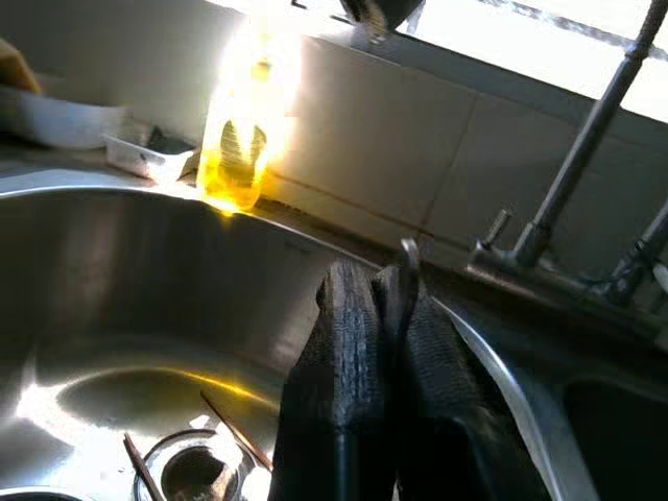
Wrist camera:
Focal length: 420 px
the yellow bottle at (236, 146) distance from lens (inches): 16.9
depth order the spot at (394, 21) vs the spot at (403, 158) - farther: spot at (403, 158)
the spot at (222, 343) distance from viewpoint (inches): 19.7
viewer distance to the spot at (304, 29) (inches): 17.9
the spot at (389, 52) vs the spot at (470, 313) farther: spot at (389, 52)
